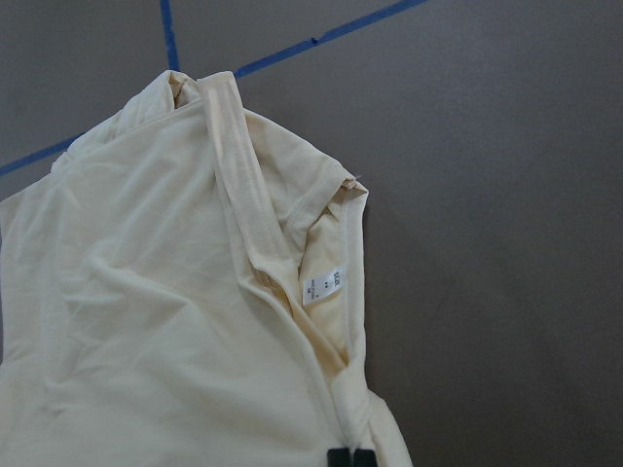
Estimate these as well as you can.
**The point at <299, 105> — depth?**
35.1 cm

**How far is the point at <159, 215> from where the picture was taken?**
33.9 cm

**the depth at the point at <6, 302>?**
36.4 cm

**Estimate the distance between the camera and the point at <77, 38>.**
46.3 cm

